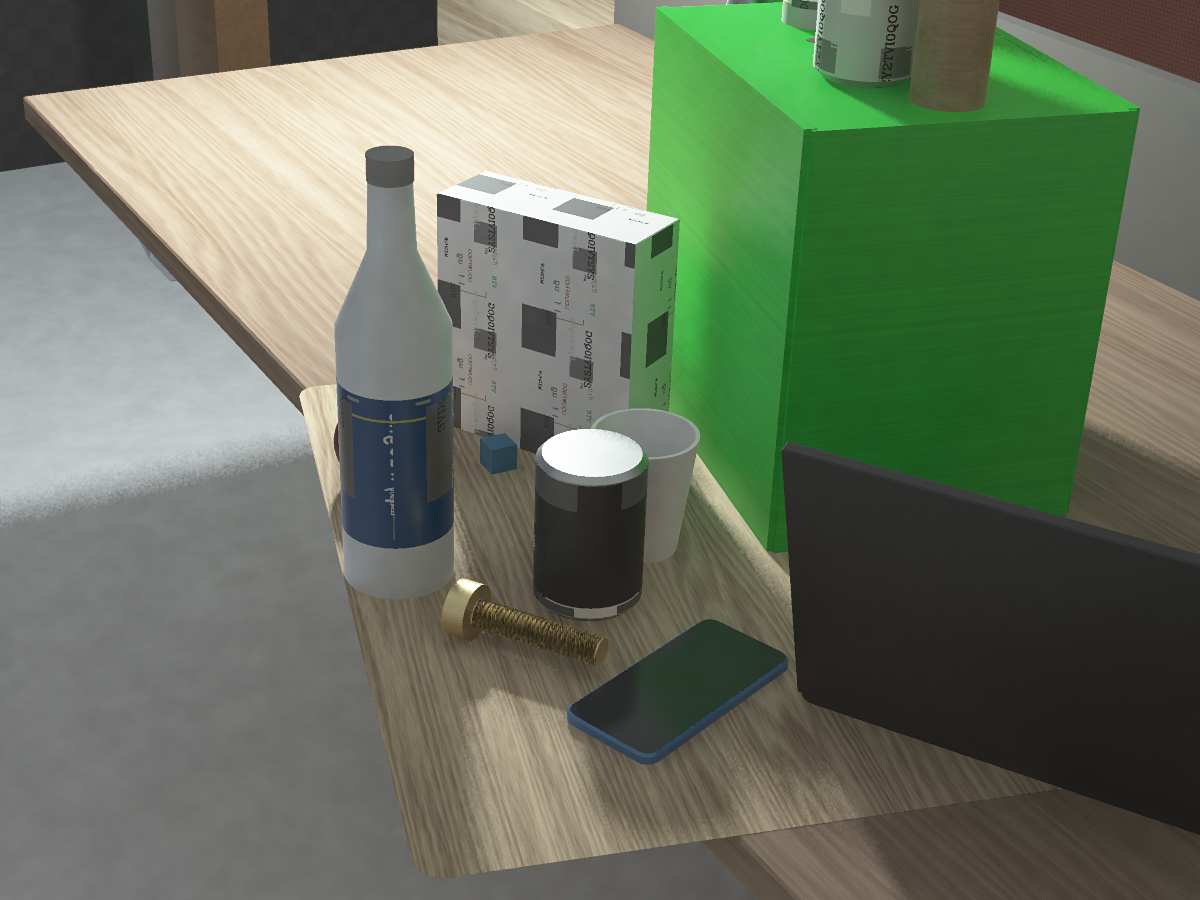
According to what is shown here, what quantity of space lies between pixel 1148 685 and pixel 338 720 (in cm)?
161.9

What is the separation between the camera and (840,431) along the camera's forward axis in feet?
4.134

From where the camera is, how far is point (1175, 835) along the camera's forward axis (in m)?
1.035

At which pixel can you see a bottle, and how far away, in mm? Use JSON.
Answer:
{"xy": [395, 401], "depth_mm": 1154}

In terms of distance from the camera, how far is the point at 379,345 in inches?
44.74

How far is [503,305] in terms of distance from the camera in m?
1.370

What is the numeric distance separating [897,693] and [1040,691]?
9.6cm

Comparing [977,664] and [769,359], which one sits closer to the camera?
[977,664]

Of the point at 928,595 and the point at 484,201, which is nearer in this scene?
the point at 928,595

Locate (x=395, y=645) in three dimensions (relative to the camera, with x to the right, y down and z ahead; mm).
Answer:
(-133, 127, 1176)

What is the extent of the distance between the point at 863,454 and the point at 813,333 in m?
0.109

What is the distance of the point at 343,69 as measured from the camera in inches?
90.66

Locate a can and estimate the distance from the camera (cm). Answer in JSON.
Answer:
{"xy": [589, 524], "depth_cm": 116.9}

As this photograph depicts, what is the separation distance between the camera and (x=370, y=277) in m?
1.136

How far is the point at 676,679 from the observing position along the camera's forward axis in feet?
3.736

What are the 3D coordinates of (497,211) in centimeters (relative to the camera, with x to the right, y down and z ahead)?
(-7.6, -17.6, 133.8)

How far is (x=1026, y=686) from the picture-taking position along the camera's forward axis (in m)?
1.022

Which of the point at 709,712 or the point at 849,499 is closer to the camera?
the point at 849,499

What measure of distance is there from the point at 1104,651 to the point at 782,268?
0.361 m
